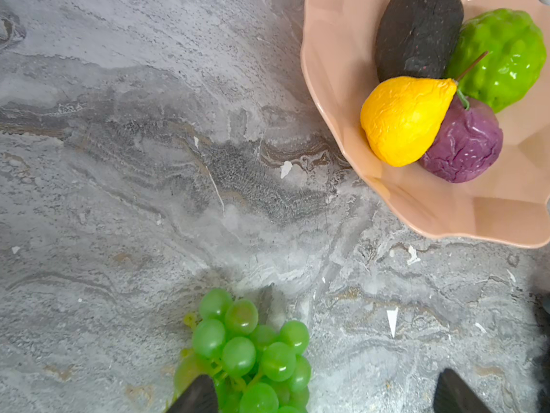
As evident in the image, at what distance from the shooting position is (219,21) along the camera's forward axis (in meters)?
0.243

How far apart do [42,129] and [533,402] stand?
1.336 feet

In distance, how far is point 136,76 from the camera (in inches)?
8.94

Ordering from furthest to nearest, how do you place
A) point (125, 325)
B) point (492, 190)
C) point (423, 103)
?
point (492, 190)
point (125, 325)
point (423, 103)

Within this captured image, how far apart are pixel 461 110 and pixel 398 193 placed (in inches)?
2.79

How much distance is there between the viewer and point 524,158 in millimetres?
238

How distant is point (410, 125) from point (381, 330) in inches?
5.49

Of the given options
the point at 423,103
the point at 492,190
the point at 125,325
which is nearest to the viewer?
the point at 423,103

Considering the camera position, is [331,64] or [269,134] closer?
[331,64]

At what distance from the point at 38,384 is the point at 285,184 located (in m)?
0.172

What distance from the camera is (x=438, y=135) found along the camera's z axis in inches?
8.18

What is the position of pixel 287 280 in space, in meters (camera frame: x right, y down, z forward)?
(0.010, 0.047, 0.226)

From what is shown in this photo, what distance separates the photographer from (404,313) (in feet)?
0.780

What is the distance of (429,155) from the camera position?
218 mm

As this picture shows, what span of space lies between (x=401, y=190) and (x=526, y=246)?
0.288 feet

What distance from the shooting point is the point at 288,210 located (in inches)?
9.16

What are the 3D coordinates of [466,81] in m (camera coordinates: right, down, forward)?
(0.140, -0.085, 0.218)

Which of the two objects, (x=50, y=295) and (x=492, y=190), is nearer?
(x=50, y=295)

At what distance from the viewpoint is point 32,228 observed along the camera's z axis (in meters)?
0.206

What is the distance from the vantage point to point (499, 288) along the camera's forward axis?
0.840 ft

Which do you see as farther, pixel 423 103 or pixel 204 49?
pixel 204 49

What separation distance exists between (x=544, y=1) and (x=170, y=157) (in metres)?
0.402

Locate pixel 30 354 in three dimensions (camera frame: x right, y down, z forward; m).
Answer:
(-0.128, 0.074, 0.197)
